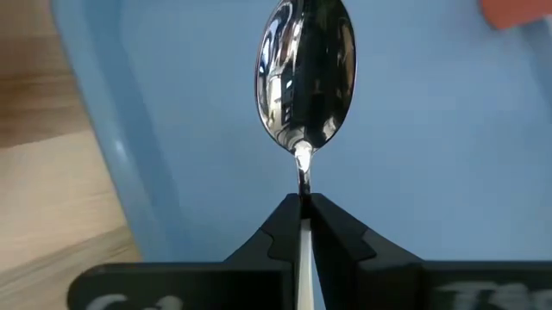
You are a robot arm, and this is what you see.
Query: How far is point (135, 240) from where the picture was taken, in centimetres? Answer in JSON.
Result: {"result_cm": 12}
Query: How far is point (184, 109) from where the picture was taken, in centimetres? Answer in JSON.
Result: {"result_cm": 14}
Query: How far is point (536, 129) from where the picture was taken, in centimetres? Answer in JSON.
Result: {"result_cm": 31}
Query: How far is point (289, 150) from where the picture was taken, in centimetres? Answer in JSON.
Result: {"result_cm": 10}
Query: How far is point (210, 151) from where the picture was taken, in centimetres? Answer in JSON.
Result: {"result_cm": 14}
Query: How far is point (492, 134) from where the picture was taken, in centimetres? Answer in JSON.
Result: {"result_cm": 26}
